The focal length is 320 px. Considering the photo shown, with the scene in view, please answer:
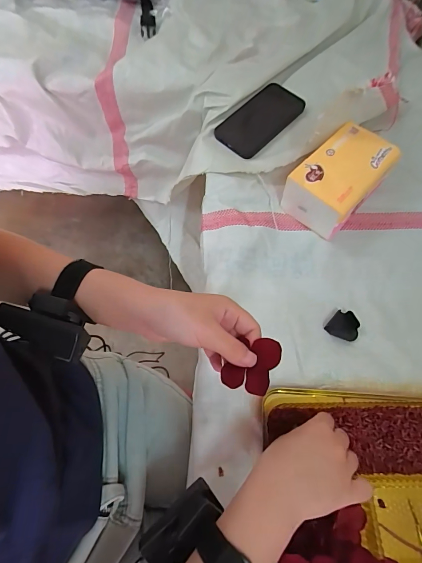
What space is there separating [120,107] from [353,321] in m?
0.58

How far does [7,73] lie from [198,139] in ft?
1.23

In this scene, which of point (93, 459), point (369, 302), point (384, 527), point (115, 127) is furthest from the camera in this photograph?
point (115, 127)

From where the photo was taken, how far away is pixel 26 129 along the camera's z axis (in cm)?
66.0

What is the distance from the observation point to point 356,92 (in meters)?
0.42

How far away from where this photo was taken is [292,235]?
47.4 centimetres

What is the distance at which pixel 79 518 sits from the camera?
0.29 metres

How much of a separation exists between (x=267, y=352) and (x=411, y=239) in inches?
13.09

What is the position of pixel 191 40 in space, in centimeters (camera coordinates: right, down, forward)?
(-3.8, -46.5, 62.2)

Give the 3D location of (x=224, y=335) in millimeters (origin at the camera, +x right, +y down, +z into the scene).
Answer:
(12, 45, 270)

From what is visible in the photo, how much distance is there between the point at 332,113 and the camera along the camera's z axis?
43.8 cm

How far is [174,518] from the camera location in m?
0.27

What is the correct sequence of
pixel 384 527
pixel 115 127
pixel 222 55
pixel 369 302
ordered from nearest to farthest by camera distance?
pixel 384 527
pixel 369 302
pixel 222 55
pixel 115 127

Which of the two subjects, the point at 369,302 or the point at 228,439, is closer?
the point at 228,439

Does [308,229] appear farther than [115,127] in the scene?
No

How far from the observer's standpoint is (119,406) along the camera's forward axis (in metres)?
0.37

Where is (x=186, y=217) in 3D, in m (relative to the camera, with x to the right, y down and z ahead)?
(-0.057, -0.148, 0.749)

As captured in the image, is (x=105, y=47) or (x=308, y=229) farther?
(x=105, y=47)

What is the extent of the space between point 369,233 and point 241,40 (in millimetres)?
450

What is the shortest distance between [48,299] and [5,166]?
2.144ft

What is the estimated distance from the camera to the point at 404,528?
33.1 centimetres

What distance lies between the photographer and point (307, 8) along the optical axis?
67.5 cm

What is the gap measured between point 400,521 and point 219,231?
393 millimetres
